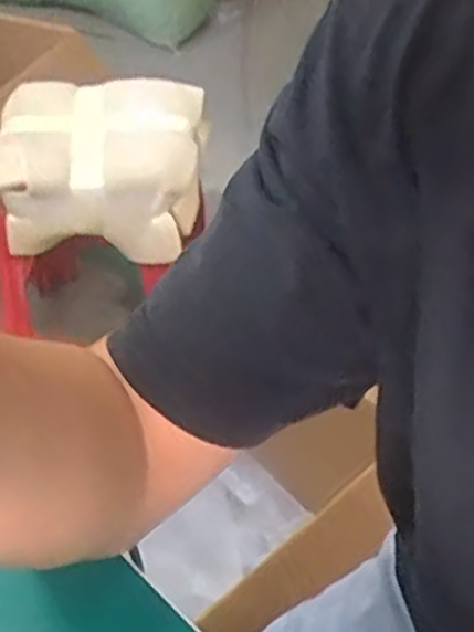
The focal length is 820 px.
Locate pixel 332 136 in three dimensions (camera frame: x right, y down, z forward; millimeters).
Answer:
(34, -65, 307)

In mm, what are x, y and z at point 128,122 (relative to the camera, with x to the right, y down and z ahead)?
(-162, -288, 1236)

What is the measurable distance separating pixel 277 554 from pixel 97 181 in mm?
591

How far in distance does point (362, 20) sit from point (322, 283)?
94 millimetres

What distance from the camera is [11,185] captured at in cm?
114.4

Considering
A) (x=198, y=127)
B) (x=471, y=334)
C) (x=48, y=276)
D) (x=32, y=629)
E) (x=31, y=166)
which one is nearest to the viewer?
(x=471, y=334)

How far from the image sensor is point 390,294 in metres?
0.31

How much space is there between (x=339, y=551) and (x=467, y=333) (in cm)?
56.0

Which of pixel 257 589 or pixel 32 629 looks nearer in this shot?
pixel 32 629

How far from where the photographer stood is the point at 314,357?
0.32 metres

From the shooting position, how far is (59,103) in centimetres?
126.5

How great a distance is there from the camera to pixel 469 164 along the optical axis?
0.934 ft

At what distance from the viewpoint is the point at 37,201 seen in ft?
3.76

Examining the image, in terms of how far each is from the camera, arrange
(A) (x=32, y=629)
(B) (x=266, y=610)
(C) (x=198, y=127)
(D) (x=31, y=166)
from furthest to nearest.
(C) (x=198, y=127) → (D) (x=31, y=166) → (B) (x=266, y=610) → (A) (x=32, y=629)

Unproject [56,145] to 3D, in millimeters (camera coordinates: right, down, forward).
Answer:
(-262, -246, 1192)

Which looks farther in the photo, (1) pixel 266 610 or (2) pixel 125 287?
(2) pixel 125 287

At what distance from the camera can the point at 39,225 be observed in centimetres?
115.8

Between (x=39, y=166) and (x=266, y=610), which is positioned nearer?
(x=266, y=610)

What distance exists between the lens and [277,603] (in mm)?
784

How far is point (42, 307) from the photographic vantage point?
154.9 centimetres

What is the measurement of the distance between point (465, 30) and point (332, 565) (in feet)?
2.06

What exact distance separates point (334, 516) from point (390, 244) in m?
0.58

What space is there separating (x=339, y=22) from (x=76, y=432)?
0.18 m
